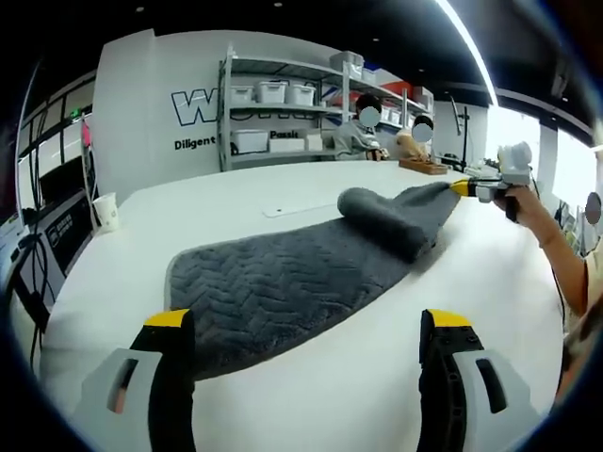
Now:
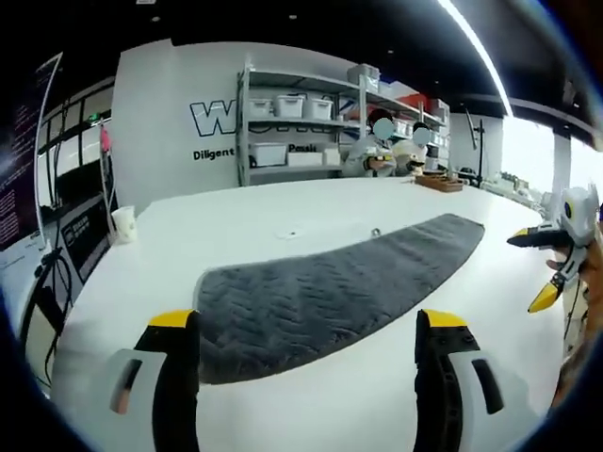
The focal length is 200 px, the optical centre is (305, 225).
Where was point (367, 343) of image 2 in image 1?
[357, 317]
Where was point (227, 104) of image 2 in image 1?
[208, 93]
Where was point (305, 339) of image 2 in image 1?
[292, 317]
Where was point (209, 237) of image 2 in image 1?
[189, 220]
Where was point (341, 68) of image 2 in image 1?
[325, 55]
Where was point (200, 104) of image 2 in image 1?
[181, 94]
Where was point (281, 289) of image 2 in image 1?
[259, 266]
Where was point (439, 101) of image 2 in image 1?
[423, 88]
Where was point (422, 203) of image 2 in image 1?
[406, 184]
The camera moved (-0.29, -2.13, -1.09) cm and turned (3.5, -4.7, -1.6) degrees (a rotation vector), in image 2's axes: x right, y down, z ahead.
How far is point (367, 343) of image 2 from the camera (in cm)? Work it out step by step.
Same point in image 1: (357, 317)
Lens distortion: too large to triangulate
Depth ~ 18.0 cm
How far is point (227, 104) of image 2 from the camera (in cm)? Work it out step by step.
Same point in image 1: (208, 93)
Lens distortion: too large to triangulate
Depth ~ 206.2 cm
